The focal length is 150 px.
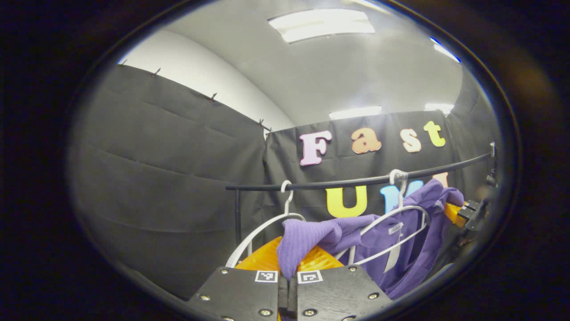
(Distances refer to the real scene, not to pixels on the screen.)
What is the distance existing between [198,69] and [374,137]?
1835mm

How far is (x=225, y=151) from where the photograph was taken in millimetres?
982

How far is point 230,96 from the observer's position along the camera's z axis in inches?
54.49

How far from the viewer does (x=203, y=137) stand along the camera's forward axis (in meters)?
0.838

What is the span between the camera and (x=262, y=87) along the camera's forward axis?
80.85 inches

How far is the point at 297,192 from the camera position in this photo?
106.9 centimetres

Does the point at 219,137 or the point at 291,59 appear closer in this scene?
the point at 219,137

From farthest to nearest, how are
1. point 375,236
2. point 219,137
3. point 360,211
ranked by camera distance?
point 219,137 > point 360,211 > point 375,236

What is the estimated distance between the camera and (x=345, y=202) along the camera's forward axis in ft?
2.941

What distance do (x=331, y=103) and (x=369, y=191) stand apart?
2.296 m

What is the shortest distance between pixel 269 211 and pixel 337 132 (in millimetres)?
944

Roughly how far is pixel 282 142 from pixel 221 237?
40.79 inches

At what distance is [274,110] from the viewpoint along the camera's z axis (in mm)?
2434

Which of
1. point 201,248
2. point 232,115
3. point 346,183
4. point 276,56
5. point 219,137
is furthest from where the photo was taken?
point 276,56

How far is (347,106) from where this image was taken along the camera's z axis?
256.2 cm

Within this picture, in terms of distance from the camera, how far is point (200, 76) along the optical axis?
38.91 inches

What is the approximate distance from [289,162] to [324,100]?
1965mm

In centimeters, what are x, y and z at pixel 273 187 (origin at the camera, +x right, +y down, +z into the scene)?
(-3.2, 7.4, 36.0)

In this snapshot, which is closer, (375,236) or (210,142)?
(375,236)

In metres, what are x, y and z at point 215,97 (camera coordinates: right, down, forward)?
(-0.670, -0.701, 1.119)

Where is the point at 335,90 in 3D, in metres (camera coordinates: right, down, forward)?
(0.889, -1.437, 2.100)

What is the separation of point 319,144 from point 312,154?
122 millimetres

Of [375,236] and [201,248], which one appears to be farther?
[201,248]
